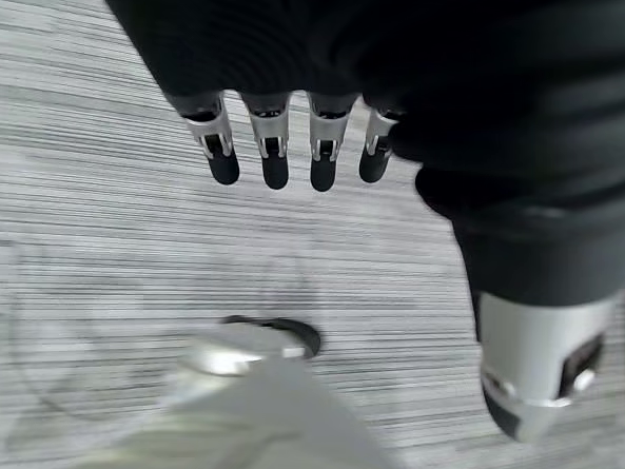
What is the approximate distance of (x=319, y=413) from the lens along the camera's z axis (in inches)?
9.40

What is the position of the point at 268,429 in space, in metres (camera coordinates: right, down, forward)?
(-0.028, 0.126, 0.205)

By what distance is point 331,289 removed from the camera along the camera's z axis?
24.84 inches

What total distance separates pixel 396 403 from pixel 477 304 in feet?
2.152

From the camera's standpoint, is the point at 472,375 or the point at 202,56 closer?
the point at 202,56

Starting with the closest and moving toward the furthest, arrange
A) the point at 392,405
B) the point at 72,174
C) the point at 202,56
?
the point at 202,56
the point at 72,174
the point at 392,405

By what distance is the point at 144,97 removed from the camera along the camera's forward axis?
0.599m

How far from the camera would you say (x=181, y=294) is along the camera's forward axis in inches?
21.83

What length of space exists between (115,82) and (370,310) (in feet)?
2.009

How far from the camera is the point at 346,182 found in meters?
0.680

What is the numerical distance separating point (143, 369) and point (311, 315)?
0.947 ft

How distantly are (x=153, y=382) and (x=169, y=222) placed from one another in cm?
26.1

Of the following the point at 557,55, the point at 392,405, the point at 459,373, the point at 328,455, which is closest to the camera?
the point at 557,55

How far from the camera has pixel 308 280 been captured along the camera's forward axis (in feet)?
2.037

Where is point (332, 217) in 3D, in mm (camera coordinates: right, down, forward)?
(41, -33, 658)

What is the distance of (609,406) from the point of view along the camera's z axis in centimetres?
80.3

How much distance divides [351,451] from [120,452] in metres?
0.136

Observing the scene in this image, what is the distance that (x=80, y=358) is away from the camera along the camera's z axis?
1.636 ft

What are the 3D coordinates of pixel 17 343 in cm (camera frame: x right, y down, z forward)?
(-43.1, 16.0, 48.1)

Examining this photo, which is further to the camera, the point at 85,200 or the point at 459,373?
the point at 459,373

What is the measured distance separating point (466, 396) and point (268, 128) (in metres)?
0.748

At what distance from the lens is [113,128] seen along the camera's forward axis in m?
0.575

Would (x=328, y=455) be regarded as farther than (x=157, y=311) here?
No
